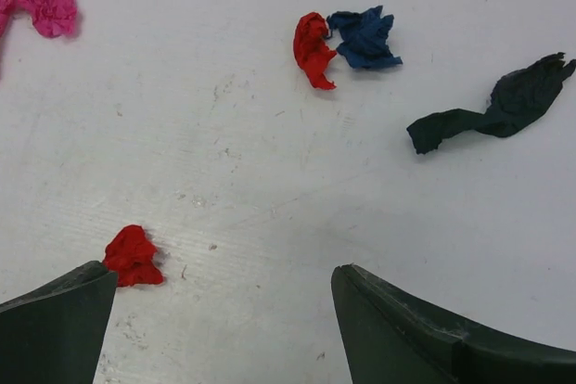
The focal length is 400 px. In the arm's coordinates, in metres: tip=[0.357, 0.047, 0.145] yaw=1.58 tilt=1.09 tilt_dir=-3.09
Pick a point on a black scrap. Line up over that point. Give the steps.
Black scrap: at (502, 106)
Going straight down, the gripper lands at: (242, 289)
Gap right in the picture ≈ 0.190 m
Gap up in the picture ≈ 0.128 m
Picture right, in the arm's axes = (cos(yaw), sin(yaw)) = (cos(1.58), sin(1.58)) = (-0.009, 1.000)
Picture up, in the arm's axes = (-sin(yaw), cos(yaw)) = (-1.000, -0.009)
Move = gap right × picture right + gap up × picture up = 0.190 × (-0.009, 1.000) + 0.128 × (-1.000, -0.009) = (-0.130, 0.189) m
Target = tip + move = (0.357, 0.047) + (-0.130, 0.189) = (0.227, 0.236) m
Length of the move = √((-0.130)² + 0.189²) = 0.229 m
Lined up already (within 0.02 m)? 0.229 ≥ 0.02, so no
